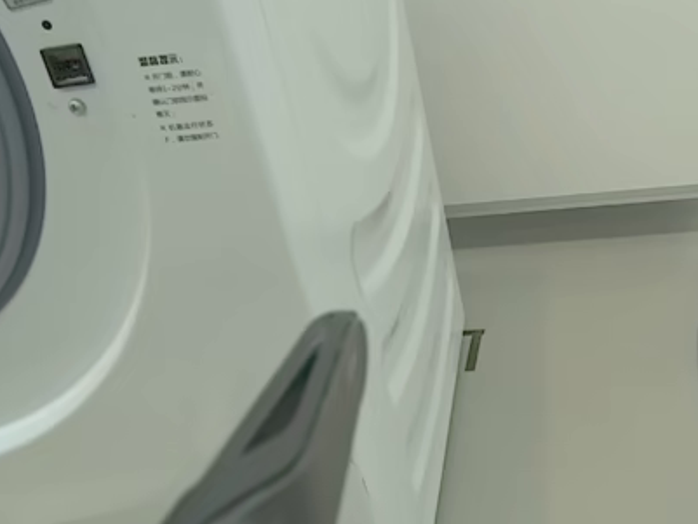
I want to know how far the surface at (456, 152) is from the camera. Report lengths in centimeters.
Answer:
approx. 104.3 centimeters
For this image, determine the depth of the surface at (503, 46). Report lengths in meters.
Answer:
approx. 0.970 meters
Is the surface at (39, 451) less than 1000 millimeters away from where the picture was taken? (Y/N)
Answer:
Y
